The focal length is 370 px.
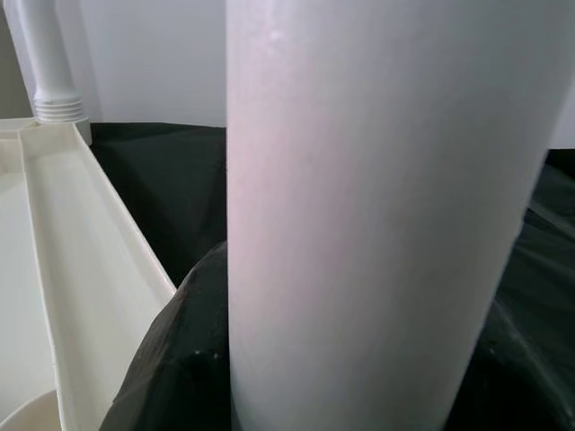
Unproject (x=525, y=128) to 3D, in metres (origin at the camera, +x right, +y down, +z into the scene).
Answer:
(0.030, -0.011, 0.045)

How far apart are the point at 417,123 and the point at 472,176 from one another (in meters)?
0.011

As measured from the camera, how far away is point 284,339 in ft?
0.169

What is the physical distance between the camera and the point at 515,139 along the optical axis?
0.045 meters

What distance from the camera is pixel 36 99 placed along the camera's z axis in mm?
441

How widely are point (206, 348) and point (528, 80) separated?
0.057m

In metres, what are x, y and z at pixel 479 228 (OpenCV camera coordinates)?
(0.027, 0.002, 0.050)

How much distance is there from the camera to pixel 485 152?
4.5 cm

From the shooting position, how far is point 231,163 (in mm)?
57

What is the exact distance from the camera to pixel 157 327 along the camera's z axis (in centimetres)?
6.2

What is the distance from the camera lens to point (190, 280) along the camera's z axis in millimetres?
69

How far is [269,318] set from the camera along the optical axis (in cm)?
5.2

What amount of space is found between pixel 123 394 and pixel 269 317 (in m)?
0.026

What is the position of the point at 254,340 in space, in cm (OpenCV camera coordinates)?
(-0.5, 1.9, 5.4)

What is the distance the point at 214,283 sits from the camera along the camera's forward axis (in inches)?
2.64

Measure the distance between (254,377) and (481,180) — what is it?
43 mm
